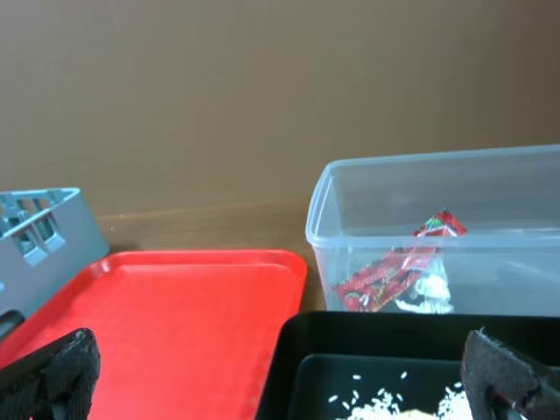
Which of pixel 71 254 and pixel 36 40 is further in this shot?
pixel 36 40

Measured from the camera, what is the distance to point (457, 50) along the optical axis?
51.7 cm

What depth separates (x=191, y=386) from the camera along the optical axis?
316mm

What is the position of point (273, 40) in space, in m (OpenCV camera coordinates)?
(-0.009, -0.243, 0.539)

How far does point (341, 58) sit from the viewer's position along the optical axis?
1.768 feet

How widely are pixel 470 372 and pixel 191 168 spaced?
595 millimetres

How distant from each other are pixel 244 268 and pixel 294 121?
25.2 centimetres

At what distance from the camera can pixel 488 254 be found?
26.7cm

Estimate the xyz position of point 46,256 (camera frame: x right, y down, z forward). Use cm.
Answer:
(-28.7, 5.6, 46.1)

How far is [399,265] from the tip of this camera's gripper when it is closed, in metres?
0.217

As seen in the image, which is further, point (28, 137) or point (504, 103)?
point (28, 137)

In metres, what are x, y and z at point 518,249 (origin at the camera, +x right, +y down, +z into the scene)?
(0.164, 0.027, 0.259)

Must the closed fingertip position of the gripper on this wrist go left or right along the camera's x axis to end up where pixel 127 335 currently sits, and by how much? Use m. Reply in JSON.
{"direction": "left", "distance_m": 0.155}

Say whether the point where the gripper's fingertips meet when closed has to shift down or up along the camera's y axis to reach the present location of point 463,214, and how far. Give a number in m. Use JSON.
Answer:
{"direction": "up", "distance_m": 0.030}

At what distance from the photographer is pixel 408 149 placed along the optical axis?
585mm

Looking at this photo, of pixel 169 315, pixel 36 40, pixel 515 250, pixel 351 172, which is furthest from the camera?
pixel 36 40

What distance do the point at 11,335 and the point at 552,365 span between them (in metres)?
0.498

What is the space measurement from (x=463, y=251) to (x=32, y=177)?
72.8 cm

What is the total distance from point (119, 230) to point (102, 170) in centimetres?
12.1

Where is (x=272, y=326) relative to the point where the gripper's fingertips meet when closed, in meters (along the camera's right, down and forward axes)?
(-0.007, 0.077, 0.270)

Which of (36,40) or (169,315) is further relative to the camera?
(36,40)

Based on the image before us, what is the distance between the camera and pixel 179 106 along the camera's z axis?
598mm

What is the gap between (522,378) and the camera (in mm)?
72

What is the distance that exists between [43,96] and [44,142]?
3.27 inches

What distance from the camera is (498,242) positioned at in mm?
263

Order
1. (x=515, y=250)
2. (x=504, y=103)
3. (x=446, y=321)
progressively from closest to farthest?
(x=515, y=250), (x=446, y=321), (x=504, y=103)

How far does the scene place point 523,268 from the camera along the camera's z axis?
26.8 cm
